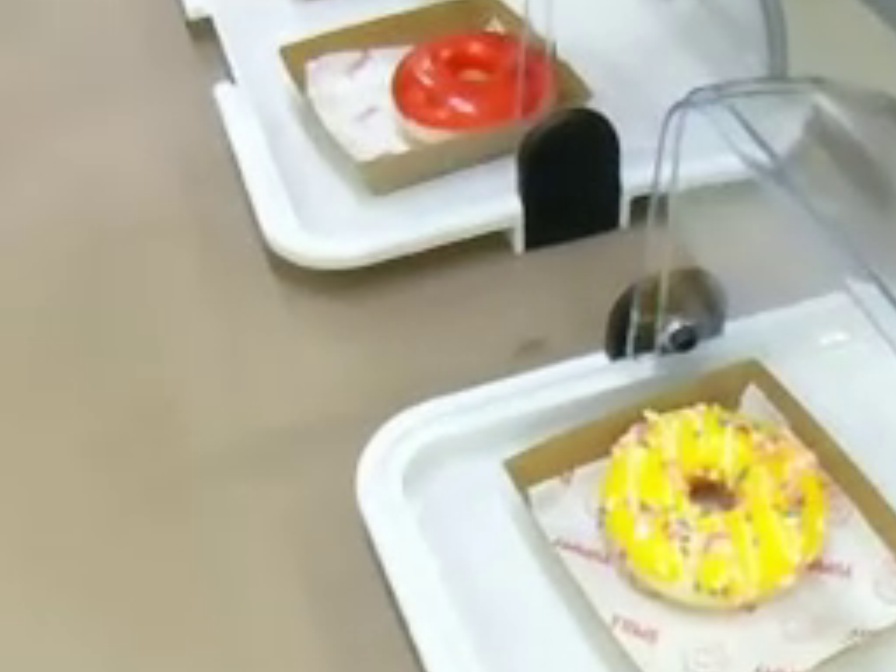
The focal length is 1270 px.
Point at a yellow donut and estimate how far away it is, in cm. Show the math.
Pixel: (715, 498)
Endpoints: (603, 507), (824, 507)
Apparent span = 824 - 603 = 221 px
Physical span ≈ 9.0 cm
Distance = focal length * physical span / apparent span = 1270 * 9.0 / 221 = 51.7 cm
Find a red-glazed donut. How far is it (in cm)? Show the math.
Pixel: (460, 85)
Endpoints: (393, 97), (551, 65)
Apparent span = sqrt((551 - 393)^2 + (97 - 65)^2) = 161 px
Physical span ≈ 8.9 cm
Distance = focal length * physical span / apparent span = 1270 * 8.9 / 161 = 70.2 cm
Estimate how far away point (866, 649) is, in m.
0.51
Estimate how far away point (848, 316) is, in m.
0.60
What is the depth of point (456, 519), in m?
0.53
